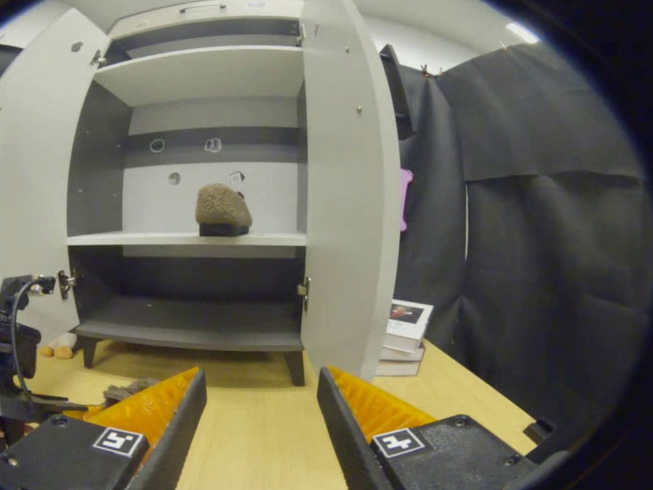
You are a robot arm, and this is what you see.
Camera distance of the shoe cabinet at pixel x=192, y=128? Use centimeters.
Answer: Close to 59.4 cm.
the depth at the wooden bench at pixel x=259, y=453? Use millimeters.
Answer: Approximately 252 mm.
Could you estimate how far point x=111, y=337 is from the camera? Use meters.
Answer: Looks like 0.328 m.
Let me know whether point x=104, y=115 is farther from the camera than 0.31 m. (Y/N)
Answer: Y
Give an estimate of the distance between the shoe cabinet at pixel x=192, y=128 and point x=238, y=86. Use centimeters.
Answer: It's about 18.2 cm.
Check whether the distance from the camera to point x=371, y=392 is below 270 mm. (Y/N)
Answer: Y
